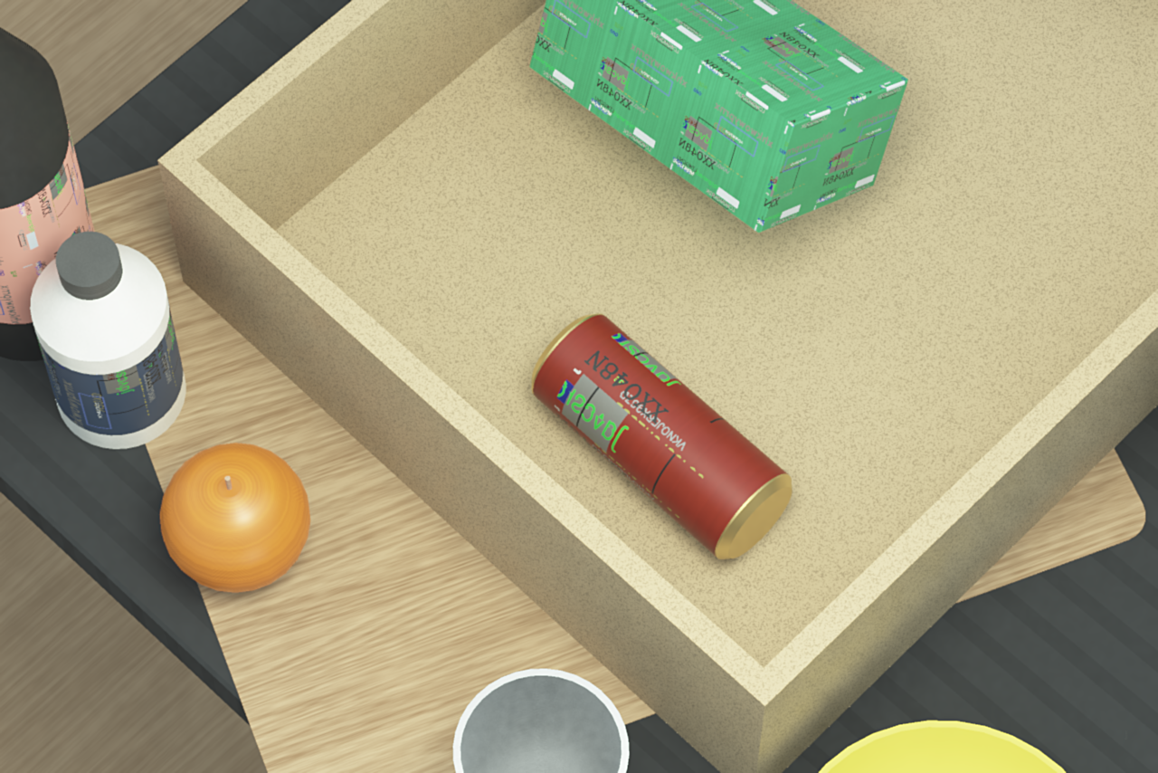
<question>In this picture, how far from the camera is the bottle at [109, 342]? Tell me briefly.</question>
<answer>I'd say 5.3 ft.</answer>
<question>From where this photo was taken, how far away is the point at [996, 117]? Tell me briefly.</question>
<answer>5.9 ft, roughly.</answer>
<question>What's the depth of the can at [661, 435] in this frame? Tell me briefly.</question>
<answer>The camera is 5.4 ft from the can at [661, 435].</answer>
